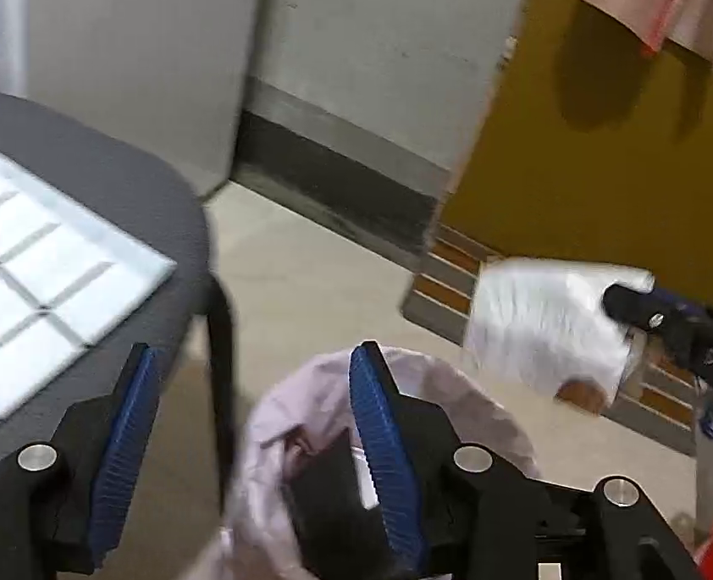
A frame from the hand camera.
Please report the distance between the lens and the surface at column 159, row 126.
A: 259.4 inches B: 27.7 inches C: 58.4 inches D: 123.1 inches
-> B
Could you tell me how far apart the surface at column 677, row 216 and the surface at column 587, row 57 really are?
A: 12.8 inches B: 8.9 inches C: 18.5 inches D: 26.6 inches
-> A
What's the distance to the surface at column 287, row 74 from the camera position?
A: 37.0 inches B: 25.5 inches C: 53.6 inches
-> A
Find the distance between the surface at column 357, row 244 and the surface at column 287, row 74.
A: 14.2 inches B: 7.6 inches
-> A
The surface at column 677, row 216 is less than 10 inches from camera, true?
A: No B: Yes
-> A
